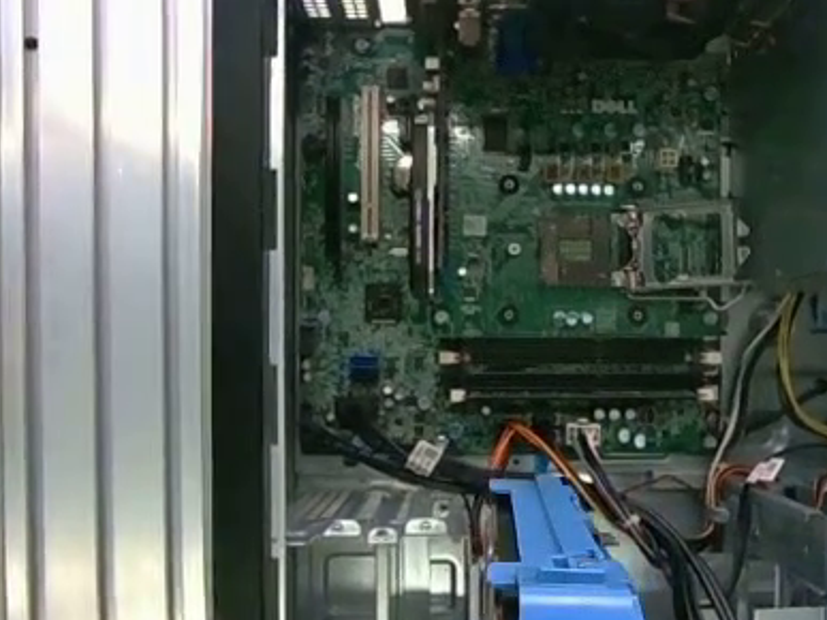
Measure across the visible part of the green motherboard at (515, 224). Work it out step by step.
Actual span ≈ 19.4 cm
Edges: (511, 416), (519, 79)
Span in the image = sqrt((519 - 511)^2 + (416 - 79)^2) = 337 px
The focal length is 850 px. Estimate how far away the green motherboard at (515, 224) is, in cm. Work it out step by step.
Distance = focal length * actual span / span in the image = 850 * 19.4 / 337 = 48.9 cm
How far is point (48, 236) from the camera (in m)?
0.49
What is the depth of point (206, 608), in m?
0.50
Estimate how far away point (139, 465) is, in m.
0.49
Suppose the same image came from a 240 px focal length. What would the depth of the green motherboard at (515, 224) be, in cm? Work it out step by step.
Distance = focal length * actual span / span in the image = 240 * 19.4 / 337 = 13.8 cm
